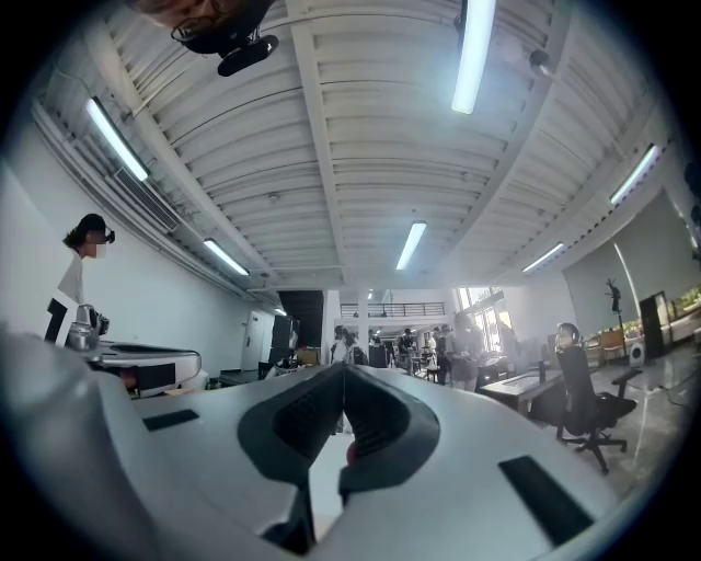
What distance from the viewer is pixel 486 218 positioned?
1968mm

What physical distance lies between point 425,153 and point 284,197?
1676 mm

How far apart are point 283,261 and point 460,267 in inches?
154.89

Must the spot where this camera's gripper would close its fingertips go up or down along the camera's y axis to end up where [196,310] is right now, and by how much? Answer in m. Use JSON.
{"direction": "down", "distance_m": 0.539}

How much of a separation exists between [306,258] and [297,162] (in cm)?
190.2

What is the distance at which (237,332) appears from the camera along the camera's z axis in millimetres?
4164

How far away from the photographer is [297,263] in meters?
3.359

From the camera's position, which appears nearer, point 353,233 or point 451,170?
point 451,170

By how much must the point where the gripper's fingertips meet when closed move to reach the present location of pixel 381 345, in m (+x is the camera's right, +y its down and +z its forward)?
(0.802, 1.380, 3.539)

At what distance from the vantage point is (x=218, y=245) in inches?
83.71

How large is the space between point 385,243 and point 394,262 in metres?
0.693

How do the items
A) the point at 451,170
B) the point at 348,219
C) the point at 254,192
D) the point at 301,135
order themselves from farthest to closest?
the point at 348,219 → the point at 254,192 → the point at 451,170 → the point at 301,135

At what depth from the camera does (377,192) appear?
180.2 cm

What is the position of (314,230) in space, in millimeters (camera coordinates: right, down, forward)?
(-498, -816, 2450)

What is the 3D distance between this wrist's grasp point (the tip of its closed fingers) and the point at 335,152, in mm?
1845

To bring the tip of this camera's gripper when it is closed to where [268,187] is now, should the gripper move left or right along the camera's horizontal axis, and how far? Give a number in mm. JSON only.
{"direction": "left", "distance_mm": 922}

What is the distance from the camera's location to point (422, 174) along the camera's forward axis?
153.3 centimetres

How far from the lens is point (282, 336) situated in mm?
3744

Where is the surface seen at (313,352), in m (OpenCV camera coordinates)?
(-0.707, 1.451, 3.319)

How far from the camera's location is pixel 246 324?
4.634 metres

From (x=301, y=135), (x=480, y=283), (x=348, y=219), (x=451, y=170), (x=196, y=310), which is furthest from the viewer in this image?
(x=480, y=283)

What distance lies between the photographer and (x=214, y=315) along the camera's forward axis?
11.120ft

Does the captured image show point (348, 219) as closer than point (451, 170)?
No

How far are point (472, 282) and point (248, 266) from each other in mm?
5536

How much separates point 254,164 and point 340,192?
100.6 centimetres

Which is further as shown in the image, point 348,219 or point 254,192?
point 348,219

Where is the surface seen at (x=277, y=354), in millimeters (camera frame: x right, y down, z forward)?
(-1639, 1668, 3562)
